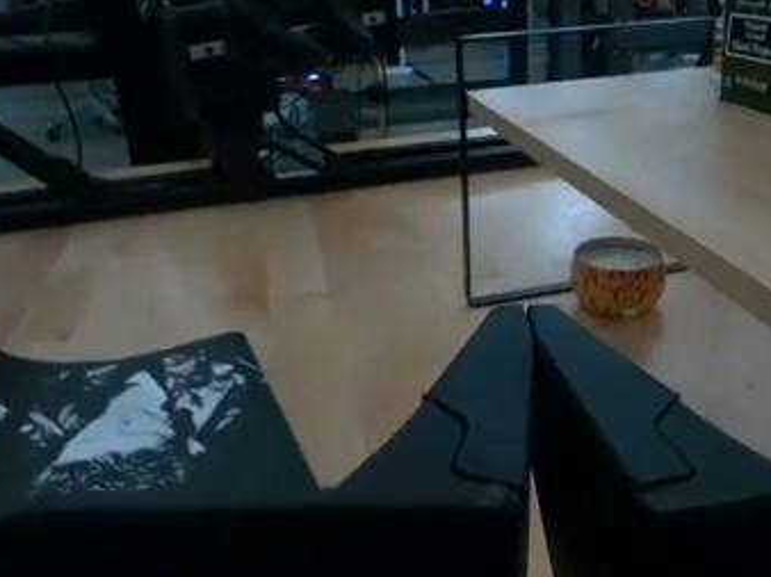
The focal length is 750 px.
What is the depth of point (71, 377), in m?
0.397
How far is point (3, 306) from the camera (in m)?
0.543
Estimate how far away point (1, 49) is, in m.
1.027
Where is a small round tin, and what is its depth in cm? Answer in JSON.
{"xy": [621, 274], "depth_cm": 47.3}
